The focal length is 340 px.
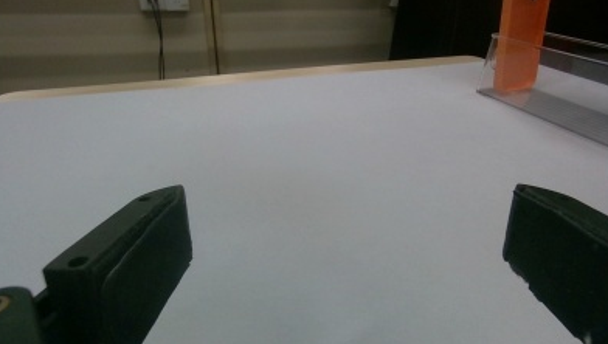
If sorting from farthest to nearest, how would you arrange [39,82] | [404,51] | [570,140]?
[404,51] → [39,82] → [570,140]

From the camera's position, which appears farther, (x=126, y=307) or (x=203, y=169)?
(x=203, y=169)

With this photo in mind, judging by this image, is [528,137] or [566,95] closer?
[528,137]

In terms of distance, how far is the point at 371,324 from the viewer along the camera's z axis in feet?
0.53

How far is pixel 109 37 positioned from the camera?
48.97 inches

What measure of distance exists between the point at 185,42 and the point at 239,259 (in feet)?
4.55

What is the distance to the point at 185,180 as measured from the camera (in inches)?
9.81

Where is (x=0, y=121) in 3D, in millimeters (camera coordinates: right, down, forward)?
(-271, -45, 309)

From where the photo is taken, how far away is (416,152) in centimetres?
29.9

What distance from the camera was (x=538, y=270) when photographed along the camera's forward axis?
0.268ft

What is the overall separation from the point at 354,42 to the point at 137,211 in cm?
181.6

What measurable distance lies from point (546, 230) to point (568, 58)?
1.219 ft

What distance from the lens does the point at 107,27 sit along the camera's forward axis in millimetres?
1223

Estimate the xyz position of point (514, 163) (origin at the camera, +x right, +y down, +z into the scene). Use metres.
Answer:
(0.187, -0.008, 0.292)

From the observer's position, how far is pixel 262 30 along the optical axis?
1.49 metres

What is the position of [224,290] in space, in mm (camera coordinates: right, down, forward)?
(-41, 61, 174)

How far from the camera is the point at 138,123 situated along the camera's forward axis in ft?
1.04

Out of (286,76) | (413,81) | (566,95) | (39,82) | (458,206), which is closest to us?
(458,206)

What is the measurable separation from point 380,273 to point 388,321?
30 mm

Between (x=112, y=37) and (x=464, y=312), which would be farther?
(x=112, y=37)

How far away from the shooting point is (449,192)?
25.2 cm

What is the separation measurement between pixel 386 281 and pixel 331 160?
12.3 cm

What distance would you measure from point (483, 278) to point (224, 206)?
0.17 metres
